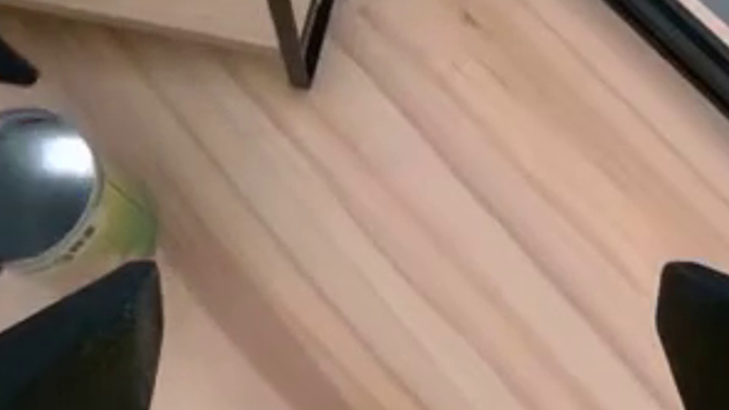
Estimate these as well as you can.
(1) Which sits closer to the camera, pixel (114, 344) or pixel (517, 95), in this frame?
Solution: pixel (114, 344)
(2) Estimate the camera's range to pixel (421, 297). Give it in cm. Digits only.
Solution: 41.4
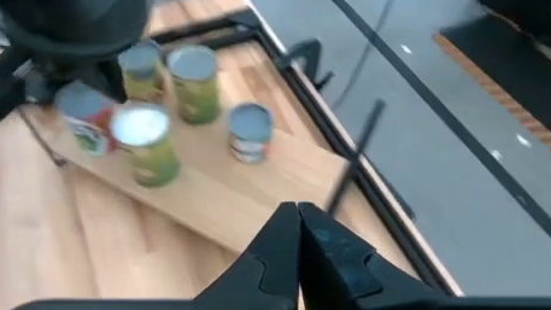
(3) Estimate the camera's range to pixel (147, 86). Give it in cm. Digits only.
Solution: 57.4
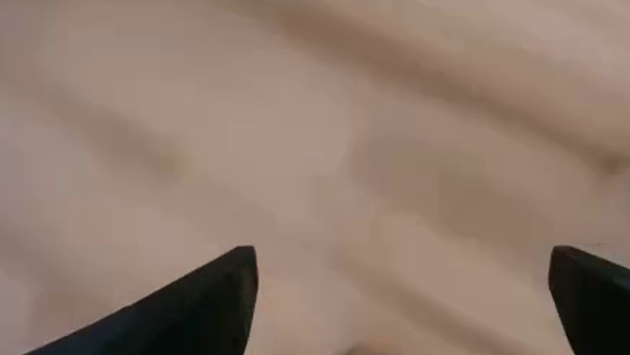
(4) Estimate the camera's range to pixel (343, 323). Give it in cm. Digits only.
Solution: 31.4
